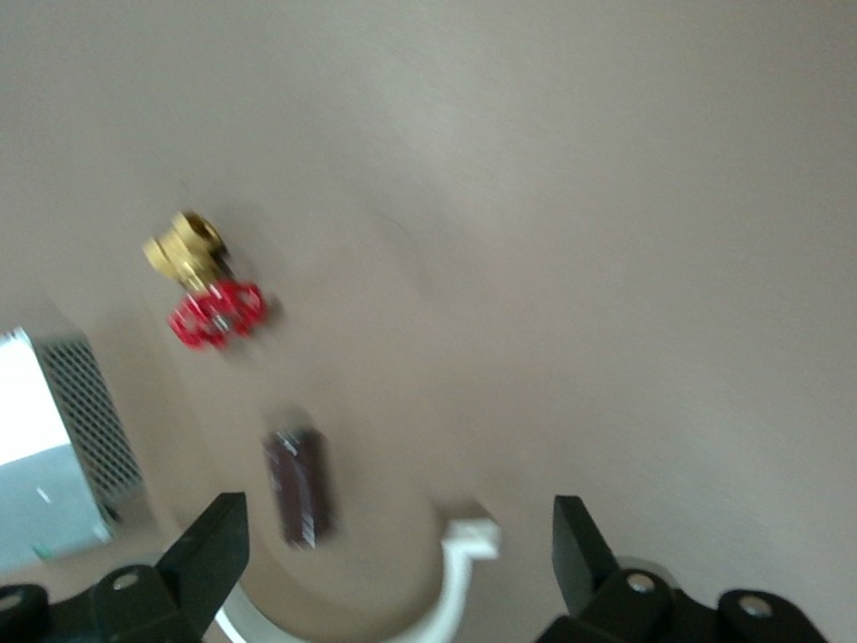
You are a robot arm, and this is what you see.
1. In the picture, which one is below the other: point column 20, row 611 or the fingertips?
point column 20, row 611
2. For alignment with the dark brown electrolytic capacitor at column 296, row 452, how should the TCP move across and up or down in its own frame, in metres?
left 0.070m / down 0.023m
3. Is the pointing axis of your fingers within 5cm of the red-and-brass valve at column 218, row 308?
no
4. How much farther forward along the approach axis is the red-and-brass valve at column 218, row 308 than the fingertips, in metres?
around 0.114m
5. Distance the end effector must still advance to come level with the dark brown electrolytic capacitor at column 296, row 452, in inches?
around 5.4in
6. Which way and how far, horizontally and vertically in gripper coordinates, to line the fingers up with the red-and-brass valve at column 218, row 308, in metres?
left 0.102m / up 0.062m
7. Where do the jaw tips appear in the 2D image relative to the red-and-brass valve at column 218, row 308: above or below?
below
